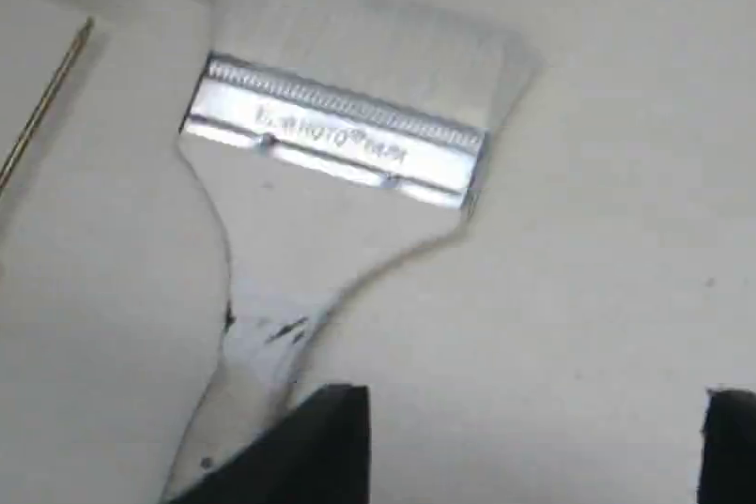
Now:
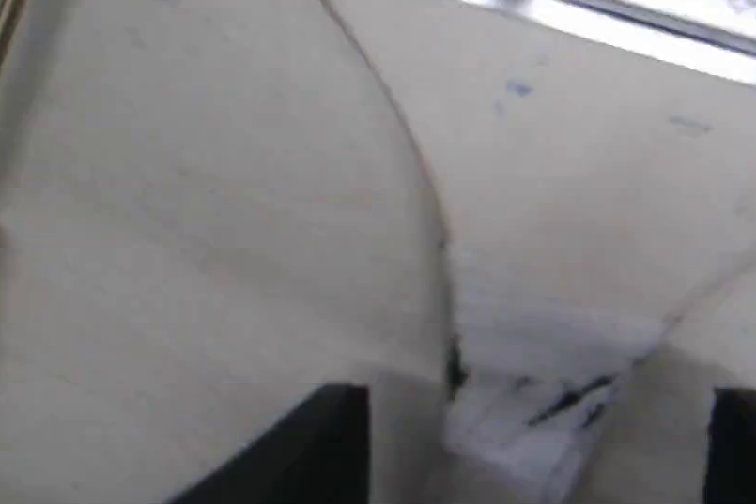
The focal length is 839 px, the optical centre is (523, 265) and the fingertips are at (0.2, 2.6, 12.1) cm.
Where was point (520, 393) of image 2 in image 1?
[261, 327]
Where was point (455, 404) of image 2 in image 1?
[228, 335]
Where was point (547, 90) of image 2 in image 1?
[281, 189]
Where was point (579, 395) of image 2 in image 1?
[291, 327]
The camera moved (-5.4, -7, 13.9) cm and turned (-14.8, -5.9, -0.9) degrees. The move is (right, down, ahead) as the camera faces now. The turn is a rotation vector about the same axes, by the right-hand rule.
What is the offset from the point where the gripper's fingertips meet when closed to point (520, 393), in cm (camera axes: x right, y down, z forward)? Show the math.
Same point in image 1: (261, 327)
Lens distortion: small
Without the rotation = (261, 327) rotated by (14.8, 5.9, 0.9) degrees = (351, 106)
Parallax in y = 106 - 393 = -287 px
Pixels from centre = 106 - 265 = -159 px
Depth = (focal length * move down - pixels from centre * move ahead) / parallax = (839 * (-7) - (-159) * 13.9) / (-287) = (-5873 - (-2210.1)) / (-287) = -3662.9 / (-287) = 12.8 cm
Right of the camera = (x - centre x) * depth / focal length = (520 - 523) * 12.8 / 839 = 0.0 cm
Down from the camera = (y - centre y) * depth / focal length = (393 - 265) * 12.8 / 839 = 2.0 cm
Offset = (right, down, depth) - fingertips = (0.0, 2.0, 12.8) - (0.2, 2.6, 12.1) = (-0.2, -0.6, 0.7) cm
If I closed now, would that point be between the fingertips? maybe
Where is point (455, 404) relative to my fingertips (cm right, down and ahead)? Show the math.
Same point in image 1: (228, 335)
Lens distortion: small
Without the rotation = (228, 335) rotated by (14.8, 5.9, 0.9) degrees = (320, 114)
Parallax in y = 114 - 404 = -290 px
Pixels from centre = 114 - 265 = -151 px
Depth = (focal length * move down - pixels from centre * move ahead) / parallax = (839 * (-7) - (-151) * 13.9) / (-290) = (-5873 - (-2098.9)) / (-290) = -3774.1 / (-290) = 13.0 cm
Right of the camera = (x - centre x) * depth / focal length = (455 - 523) * 13.0 / 839 = -1.1 cm
Down from the camera = (y - centre y) * depth / focal length = (404 - 265) * 13.0 / 839 = 2.2 cm
Offset = (right, down, depth) - fingertips = (-1.1, 2.2, 13.0) - (0.2, 2.6, 12.1) = (-1.3, -0.4, 0.9) cm
If I closed now, would that point be between the fingertips? maybe
